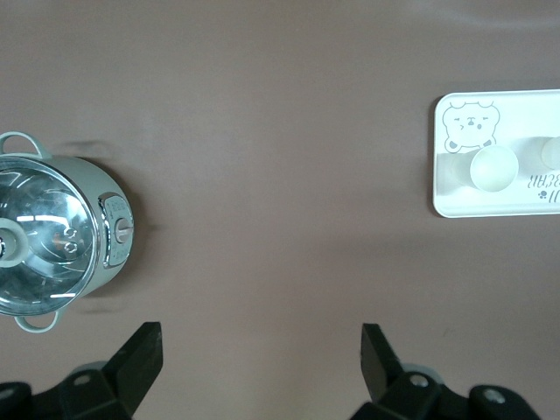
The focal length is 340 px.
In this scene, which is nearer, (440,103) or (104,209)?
(104,209)

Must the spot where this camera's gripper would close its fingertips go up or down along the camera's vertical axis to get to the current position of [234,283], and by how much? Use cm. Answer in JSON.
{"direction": "down", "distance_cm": 7.1}

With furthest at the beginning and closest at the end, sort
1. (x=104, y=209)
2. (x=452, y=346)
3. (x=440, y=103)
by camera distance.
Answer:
1. (x=452, y=346)
2. (x=440, y=103)
3. (x=104, y=209)

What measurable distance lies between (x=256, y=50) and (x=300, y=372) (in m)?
0.61

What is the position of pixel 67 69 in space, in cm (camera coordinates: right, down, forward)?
(-38.0, -25.5, 59.3)

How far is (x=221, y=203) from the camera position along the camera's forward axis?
0.62 meters

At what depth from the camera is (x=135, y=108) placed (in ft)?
1.98

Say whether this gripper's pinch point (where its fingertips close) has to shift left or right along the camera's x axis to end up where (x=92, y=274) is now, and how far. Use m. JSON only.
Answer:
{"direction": "left", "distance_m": 0.279}

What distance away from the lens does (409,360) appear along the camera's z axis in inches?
26.19

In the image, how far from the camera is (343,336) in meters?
0.66

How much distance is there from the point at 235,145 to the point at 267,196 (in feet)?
0.35

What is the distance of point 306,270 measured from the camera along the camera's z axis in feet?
2.10

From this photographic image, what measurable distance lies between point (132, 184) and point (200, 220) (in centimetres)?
14.0

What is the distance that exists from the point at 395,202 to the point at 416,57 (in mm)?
258

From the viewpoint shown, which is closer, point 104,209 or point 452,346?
point 104,209

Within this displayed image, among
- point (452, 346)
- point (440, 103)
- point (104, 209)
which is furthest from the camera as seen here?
point (452, 346)

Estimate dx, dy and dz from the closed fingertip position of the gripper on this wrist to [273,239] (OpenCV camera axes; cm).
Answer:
(-0.7, -1.5, 46.9)

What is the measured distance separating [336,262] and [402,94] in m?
0.33

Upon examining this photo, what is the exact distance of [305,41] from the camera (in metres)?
0.59

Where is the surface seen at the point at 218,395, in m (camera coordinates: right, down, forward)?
(-0.129, 0.363, 0.674)

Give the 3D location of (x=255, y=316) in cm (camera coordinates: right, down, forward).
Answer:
(-5.2, 19.7, 65.3)

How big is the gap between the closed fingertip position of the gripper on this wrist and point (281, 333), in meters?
0.52

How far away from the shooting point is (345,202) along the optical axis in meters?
0.62

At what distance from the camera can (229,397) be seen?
0.68 m

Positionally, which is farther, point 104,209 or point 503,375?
point 503,375

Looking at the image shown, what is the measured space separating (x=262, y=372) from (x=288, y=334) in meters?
0.09

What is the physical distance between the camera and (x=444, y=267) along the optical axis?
2.103ft
